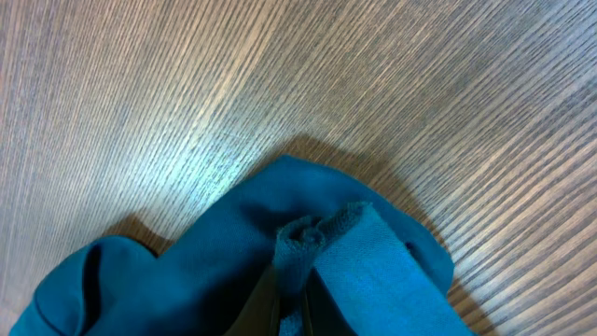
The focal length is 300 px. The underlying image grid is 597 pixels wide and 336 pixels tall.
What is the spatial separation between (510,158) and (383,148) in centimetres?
5.8

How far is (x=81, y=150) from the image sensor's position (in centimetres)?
20.0

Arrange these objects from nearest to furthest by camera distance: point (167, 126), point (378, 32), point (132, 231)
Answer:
1. point (378, 32)
2. point (167, 126)
3. point (132, 231)

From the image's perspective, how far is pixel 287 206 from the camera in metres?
0.16

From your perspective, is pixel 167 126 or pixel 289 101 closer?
pixel 289 101

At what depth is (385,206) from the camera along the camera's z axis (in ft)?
0.50

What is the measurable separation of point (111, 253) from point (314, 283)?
184mm

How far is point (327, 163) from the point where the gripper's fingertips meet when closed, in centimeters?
7.8

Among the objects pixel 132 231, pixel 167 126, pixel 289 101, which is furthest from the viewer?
pixel 132 231

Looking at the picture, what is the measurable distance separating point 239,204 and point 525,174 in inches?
5.54

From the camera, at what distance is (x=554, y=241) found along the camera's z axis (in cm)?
14.8

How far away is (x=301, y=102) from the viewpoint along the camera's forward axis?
0.15 metres

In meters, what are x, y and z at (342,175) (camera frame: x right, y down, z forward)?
(0.024, 0.004, 0.154)

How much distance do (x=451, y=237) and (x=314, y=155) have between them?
8.4 centimetres

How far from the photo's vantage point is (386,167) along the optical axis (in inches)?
6.11

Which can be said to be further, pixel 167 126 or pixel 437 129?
pixel 167 126

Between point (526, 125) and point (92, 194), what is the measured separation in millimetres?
260

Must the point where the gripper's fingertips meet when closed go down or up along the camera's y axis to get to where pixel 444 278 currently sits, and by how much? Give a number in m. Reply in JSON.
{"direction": "down", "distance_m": 0.023}

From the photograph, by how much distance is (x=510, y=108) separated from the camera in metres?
0.13

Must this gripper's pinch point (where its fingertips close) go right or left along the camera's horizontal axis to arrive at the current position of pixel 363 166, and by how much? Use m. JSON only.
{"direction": "right", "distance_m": 0.036}

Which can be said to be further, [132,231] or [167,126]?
[132,231]

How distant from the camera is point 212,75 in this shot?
0.16 metres

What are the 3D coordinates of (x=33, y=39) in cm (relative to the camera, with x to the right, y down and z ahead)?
(-15.7, -7.7, 18.0)

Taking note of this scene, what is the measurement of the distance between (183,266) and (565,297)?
0.661 ft

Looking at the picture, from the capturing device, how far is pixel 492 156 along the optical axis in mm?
142

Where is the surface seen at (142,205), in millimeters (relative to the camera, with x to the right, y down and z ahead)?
(-103, 26, 203)

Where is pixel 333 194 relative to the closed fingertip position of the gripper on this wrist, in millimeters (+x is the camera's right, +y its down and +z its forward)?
(19, -21, 57)
